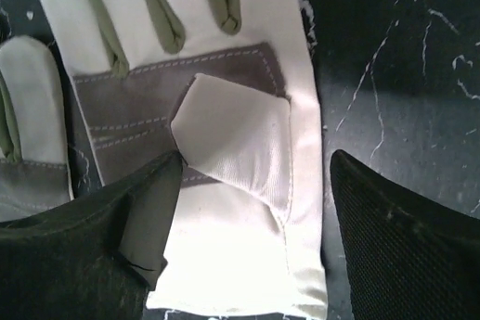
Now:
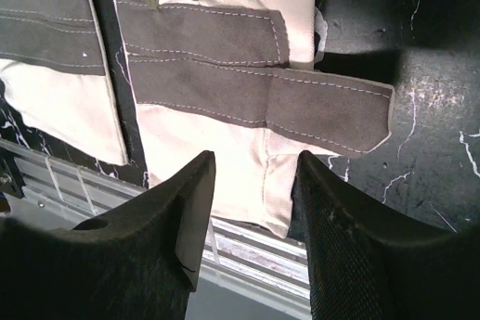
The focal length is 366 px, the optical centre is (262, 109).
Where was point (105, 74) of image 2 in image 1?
hidden
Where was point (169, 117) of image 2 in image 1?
hidden
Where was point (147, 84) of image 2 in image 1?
hidden
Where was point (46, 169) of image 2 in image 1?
out of view
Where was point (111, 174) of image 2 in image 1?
out of view
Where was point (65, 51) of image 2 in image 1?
hidden
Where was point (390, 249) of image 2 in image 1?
on the gripper
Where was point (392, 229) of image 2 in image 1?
on the gripper
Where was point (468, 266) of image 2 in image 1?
on the gripper
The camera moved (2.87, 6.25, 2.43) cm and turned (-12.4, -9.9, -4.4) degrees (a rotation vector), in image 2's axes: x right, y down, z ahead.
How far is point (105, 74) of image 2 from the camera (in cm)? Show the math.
Same point in image 1: hidden, so can't triangulate
Depth: about 27.0 cm
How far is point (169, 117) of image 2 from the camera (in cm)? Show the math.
Same point in image 1: hidden, so can't triangulate
Depth: about 26.6 cm
